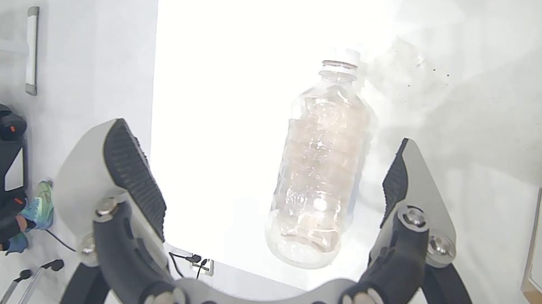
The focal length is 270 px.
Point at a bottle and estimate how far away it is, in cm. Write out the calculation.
Location: (329, 120)
Endpoints: (298, 266), (344, 49)
Size in pixels = √((344 - 298)² + (266 - 49)²) = 222 px
True size ≈ 18.2 cm
Depth = focal length × true size / size in pixels = 270 × 18.2 / 222 = 22.1 cm
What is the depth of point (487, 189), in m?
0.214
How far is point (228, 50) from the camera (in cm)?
29.4
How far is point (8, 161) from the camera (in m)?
1.328
